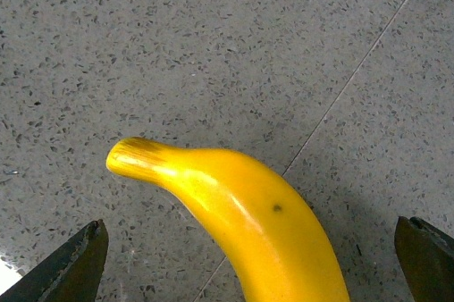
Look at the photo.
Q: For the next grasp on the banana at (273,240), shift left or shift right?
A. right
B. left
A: A.
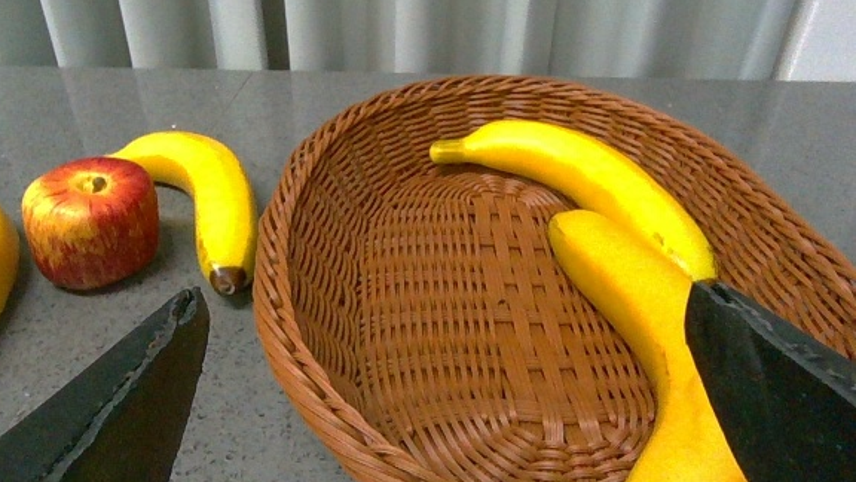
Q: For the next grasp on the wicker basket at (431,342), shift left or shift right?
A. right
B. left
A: A.
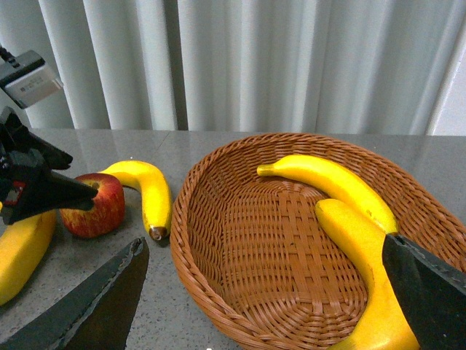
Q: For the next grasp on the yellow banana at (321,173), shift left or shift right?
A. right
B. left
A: A.
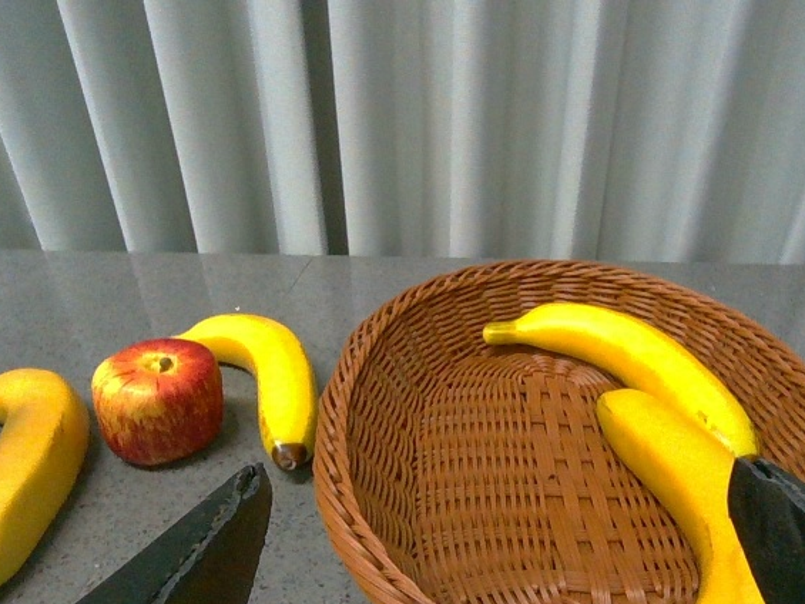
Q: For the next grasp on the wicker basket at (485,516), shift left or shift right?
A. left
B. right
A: B.
